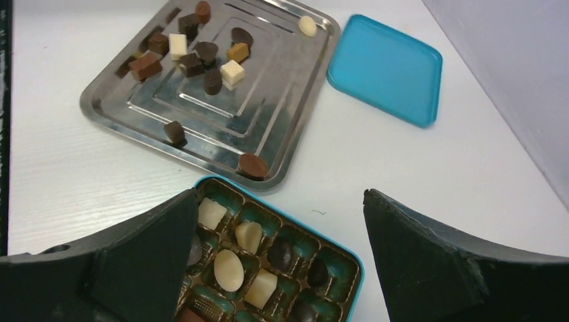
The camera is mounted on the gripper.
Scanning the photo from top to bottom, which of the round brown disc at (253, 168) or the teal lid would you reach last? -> the round brown disc
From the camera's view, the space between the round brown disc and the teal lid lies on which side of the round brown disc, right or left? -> right
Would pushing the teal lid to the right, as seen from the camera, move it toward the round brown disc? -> no
